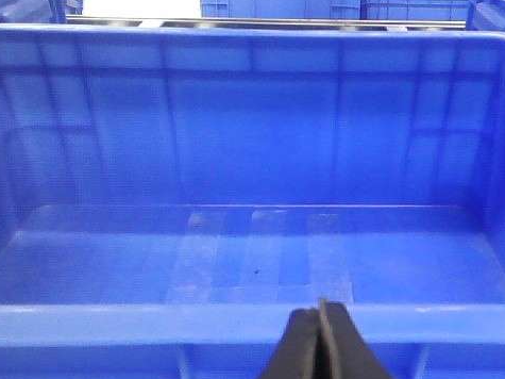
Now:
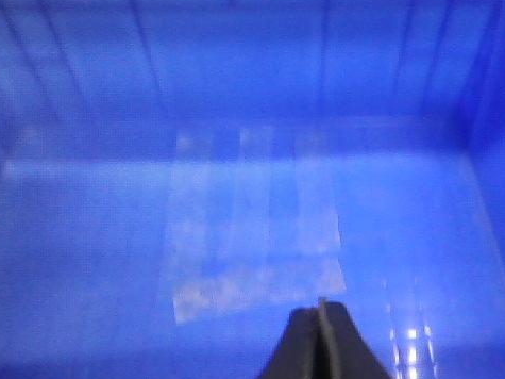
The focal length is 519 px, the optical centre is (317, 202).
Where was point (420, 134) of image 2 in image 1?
[433, 217]
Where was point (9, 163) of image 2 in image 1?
[19, 233]
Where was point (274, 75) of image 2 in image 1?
[289, 145]
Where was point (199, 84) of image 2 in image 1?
[217, 153]
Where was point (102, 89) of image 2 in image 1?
[124, 156]
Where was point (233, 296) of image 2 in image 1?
hidden
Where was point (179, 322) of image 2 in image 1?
hidden
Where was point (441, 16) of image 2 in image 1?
[446, 91]
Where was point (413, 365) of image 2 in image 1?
out of view
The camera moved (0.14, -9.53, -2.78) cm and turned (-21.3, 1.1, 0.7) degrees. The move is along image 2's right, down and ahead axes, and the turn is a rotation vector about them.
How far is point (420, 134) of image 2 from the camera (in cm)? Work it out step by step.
Same point in image 1: (433, 217)
Lens distortion: small
With the camera's turn undone = (433, 217) rotated by (21.3, -1.1, -0.7) degrees = (428, 16)
Disparity in y = 16 − 134 = -118 px
Pixels from centre = 16 − 202 = -186 px
Depth = (focal length × move down − pixels from centre × move ahead) / disparity = (519 × (-9.53) − (-186) × (-2.78)) / (-118) = (-4946.07 − 517.08) / (-118) = -5463.15 / (-118) = 46.3 cm
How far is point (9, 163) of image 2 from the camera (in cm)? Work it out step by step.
Same point in image 1: (19, 233)
Lens distortion: small
With the camera's turn undone = (19, 233) rotated by (21.3, -1.1, -0.7) degrees = (-10, 38)
Disparity in y = 38 − 163 = -125 px
Pixels from centre = 38 − 202 = -164 px
Depth = (focal length × move down − pixels from centre × move ahead) / disparity = (519 × (-9.53) − (-164) × (-2.78)) / (-125) = (-4946.07 − 455.92) / (-125) = -5401.99 / (-125) = 43.2 cm
